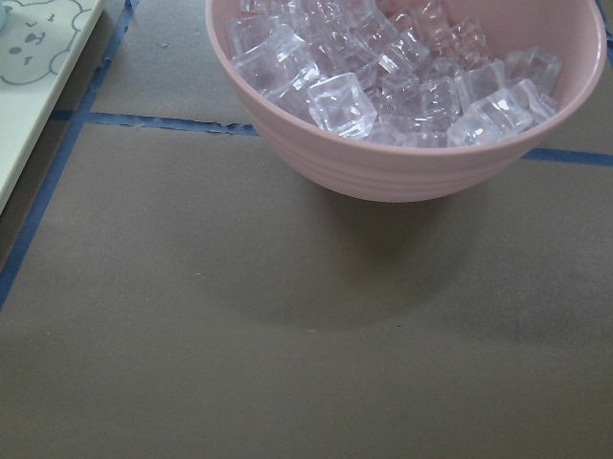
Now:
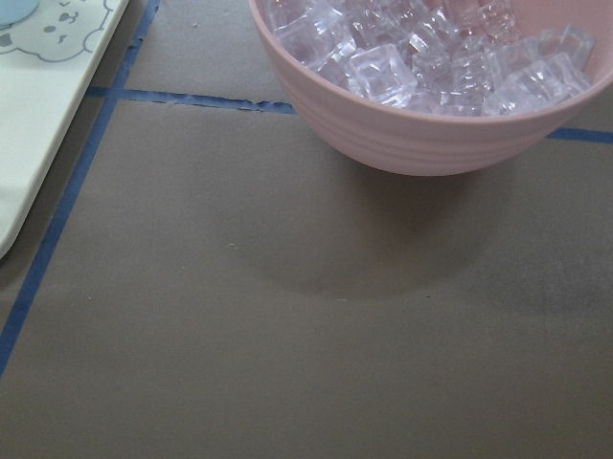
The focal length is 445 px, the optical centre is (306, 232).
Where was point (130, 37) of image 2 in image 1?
[98, 58]
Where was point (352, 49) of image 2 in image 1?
[317, 74]
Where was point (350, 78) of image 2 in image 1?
[310, 107]
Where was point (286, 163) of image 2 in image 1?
[256, 187]
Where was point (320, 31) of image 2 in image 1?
[281, 58]
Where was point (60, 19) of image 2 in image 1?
[27, 40]
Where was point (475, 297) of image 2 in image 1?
[447, 325]
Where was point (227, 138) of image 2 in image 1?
[195, 162]
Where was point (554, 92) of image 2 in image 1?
[518, 120]
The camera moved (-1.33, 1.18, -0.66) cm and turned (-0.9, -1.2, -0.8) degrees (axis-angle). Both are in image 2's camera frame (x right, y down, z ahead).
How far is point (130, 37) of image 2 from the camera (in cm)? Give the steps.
Same point in image 1: (98, 58)
Lens distortion: small
Without the rotation = (98, 58) rotated by (0.9, 1.2, 0.8) degrees = (110, 49)
Parallax in x = 110 − 130 = -20 px
Pixels from centre = 110 − 306 = -196 px
Depth = (focal length × move right − pixels from centre × move ahead) ÷ parallax = (445 × (-1.33) − (-196) × (-0.66)) ÷ (-20) = (-591.85 − 129.36) ÷ (-20) = -721.21 ÷ (-20) = 36.1 cm
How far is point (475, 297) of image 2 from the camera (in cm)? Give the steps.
Same point in image 1: (447, 325)
Lens distortion: small
Without the rotation = (447, 325) rotated by (0.9, 1.2, 0.8) degrees = (456, 320)
Parallax in y = 320 − 297 = 23 px
Pixels from centre = 320 − 232 = 88 px
Depth = (focal length × move down − pixels from centre × move ahead) ÷ parallax = (445 × 1.18 − 88 × (-0.66)) ÷ 23 = (525.1 − (-58.08)) ÷ 23 = 583.18 ÷ 23 = 25.4 cm
